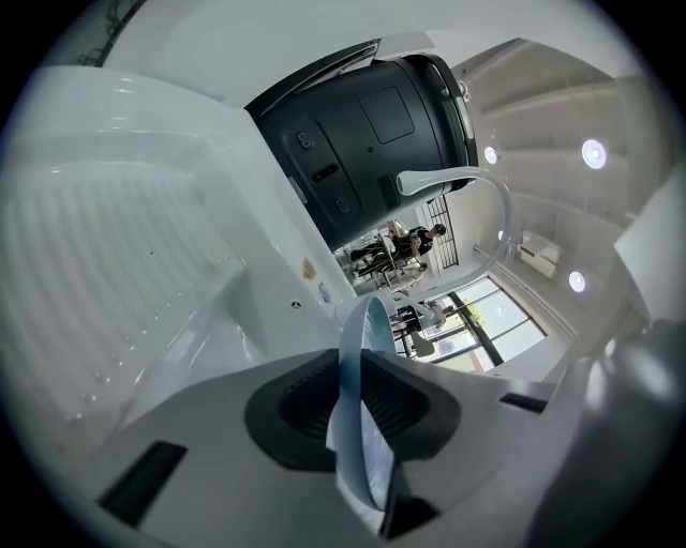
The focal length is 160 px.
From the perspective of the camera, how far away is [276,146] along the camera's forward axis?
38.9 cm

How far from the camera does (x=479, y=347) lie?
348.6 centimetres

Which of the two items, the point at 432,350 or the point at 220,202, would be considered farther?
the point at 432,350

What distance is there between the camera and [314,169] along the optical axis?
1.444 feet

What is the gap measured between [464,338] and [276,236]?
552.4cm

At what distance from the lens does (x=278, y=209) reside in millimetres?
242

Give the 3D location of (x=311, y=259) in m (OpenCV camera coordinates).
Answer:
(-0.068, -0.021, 0.297)

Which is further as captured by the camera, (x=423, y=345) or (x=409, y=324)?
(x=409, y=324)

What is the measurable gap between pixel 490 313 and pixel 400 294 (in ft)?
19.205

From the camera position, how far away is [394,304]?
0.289 m

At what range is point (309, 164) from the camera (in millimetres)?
429

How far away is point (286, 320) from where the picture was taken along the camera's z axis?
275 mm

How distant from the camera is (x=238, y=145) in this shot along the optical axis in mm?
176

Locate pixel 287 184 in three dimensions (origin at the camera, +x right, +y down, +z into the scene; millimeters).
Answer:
(-108, -156, 260)

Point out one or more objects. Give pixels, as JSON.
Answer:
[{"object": "plate", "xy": [359, 413]}]

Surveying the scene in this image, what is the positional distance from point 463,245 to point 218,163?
7110 mm

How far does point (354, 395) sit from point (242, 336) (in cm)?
25.9
